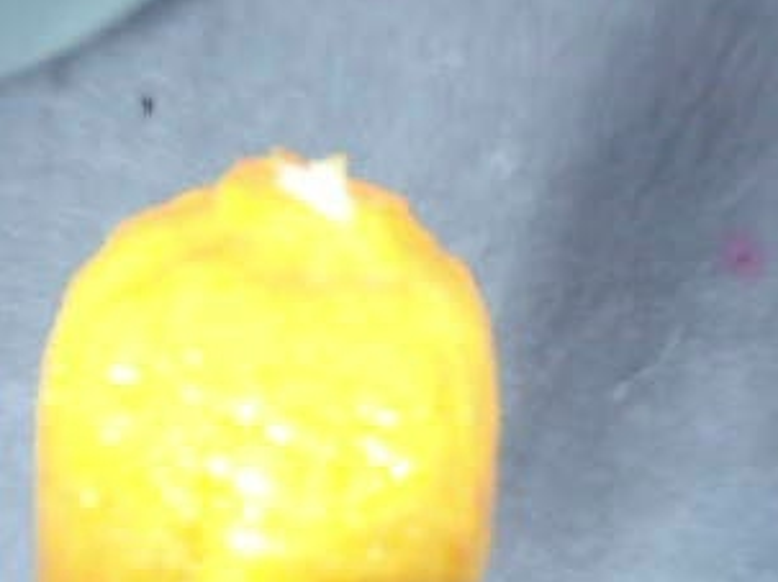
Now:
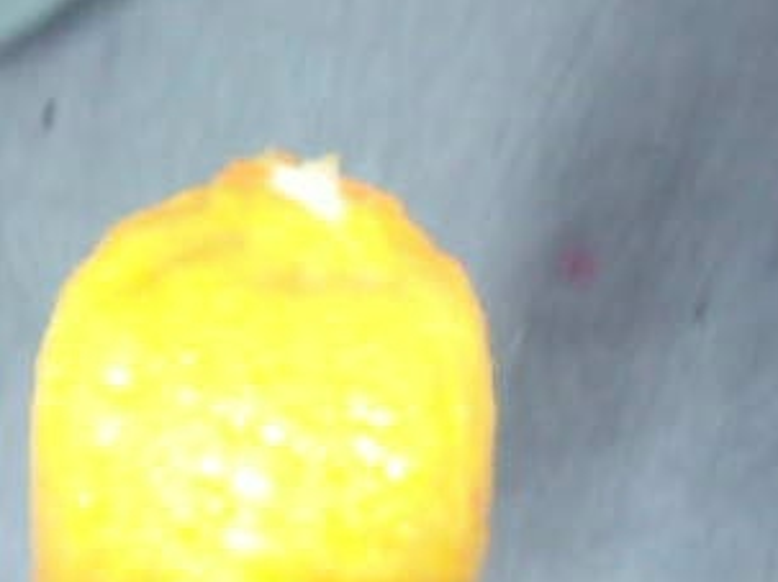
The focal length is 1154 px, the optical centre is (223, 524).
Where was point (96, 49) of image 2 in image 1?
[197, 28]
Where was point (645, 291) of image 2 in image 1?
out of view
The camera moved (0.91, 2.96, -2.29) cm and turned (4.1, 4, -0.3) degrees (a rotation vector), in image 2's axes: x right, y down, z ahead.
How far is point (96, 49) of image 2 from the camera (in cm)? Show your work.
In image 1: (197, 28)
Lens distortion: small
Corrected for the turn = (197, 28) rotated by (-4.1, -4, 0.3) degrees = (120, 121)
Disparity in y = 121 - 49 = 72 px
Pixels from centre = 121 - 524 = -403 px
Depth = (focal length * move down - pixels from centre * move ahead) / disparity = (1154 * 2.96 - (-403) * (-2.29)) / 72 = (3415.84 - 922.87) / 72 = 2492.97 / 72 = 34.6 cm
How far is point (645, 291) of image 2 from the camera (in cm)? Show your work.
In image 1: out of view, so can't triangulate
Depth: about 33.9 cm
